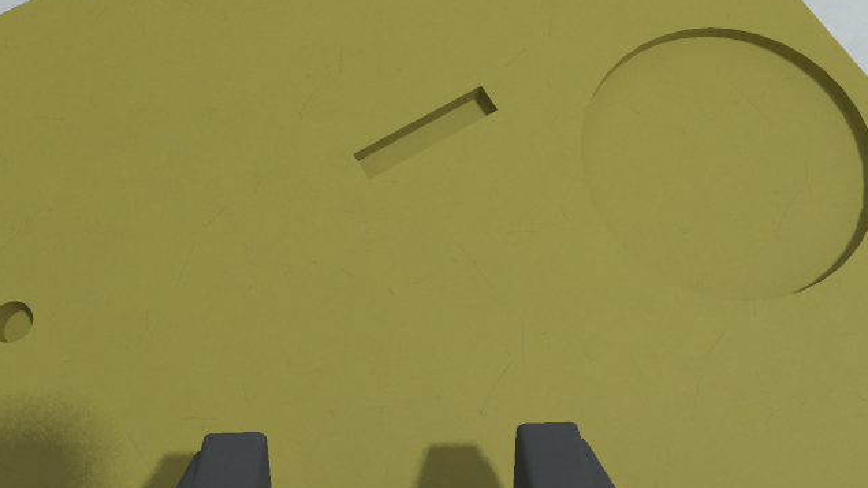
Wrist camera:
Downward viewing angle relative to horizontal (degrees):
72
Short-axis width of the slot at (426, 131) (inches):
0.2
